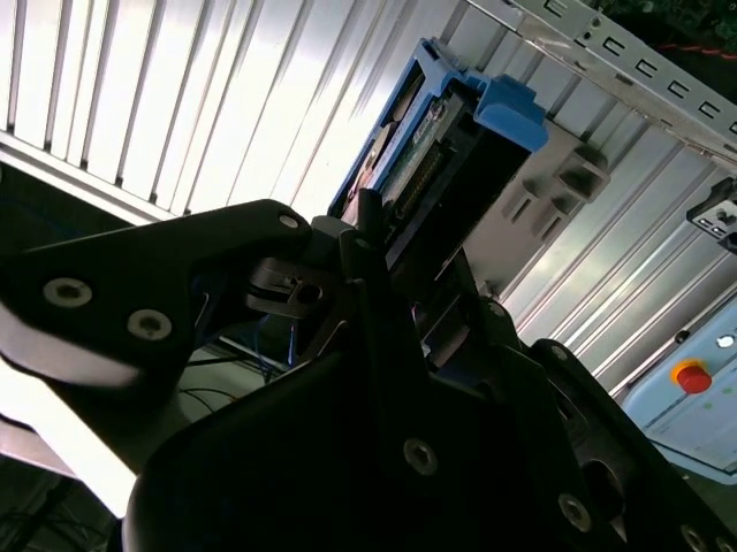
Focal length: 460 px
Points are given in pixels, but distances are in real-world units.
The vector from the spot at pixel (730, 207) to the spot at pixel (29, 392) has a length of 390 mm.
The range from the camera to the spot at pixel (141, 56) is 428 mm.
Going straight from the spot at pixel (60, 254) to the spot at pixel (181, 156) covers 441 mm.
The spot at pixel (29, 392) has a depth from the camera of 70 mm.
